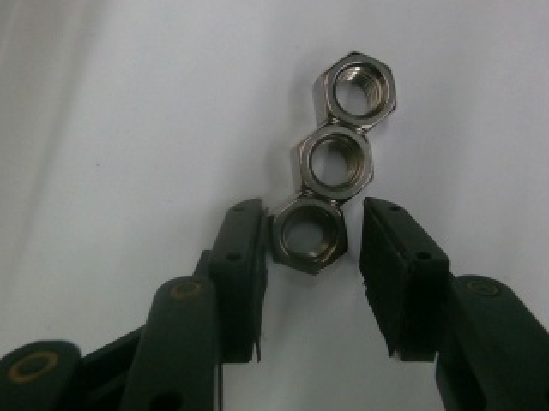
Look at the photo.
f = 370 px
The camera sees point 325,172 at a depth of 4.4 inches.
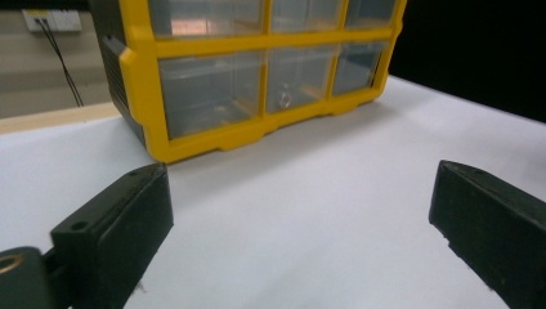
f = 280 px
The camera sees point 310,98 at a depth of 15.3 inches.
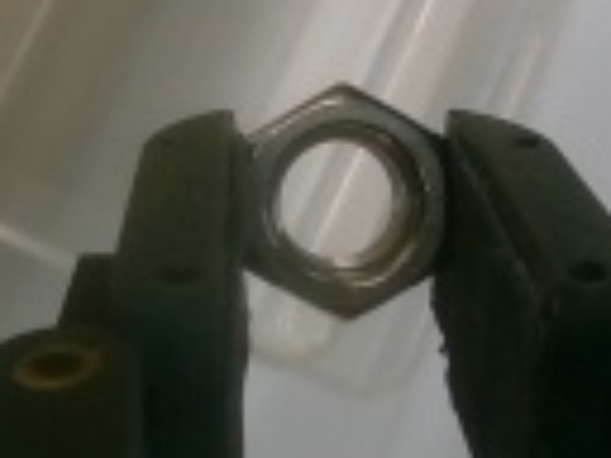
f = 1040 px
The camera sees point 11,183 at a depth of 8.8 inches.
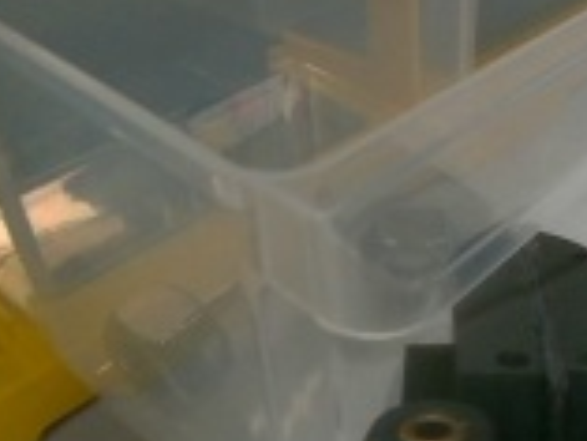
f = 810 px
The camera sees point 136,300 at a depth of 3.9 inches.
